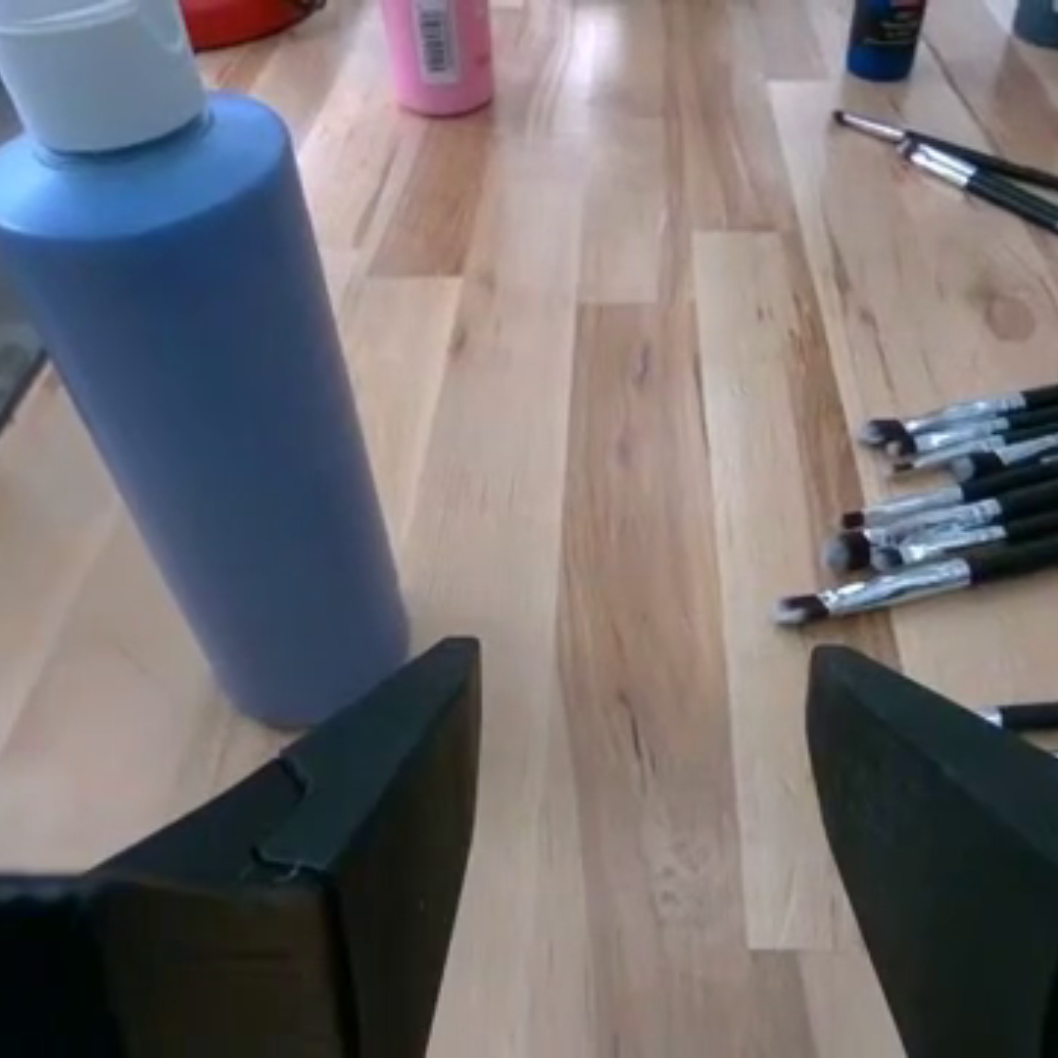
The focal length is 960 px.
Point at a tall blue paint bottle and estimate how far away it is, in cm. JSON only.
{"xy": [139, 204], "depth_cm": 13.8}
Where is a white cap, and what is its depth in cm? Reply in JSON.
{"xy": [95, 57], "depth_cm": 13.0}
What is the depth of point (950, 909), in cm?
7.5
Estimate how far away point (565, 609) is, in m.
0.257
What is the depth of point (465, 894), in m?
0.205
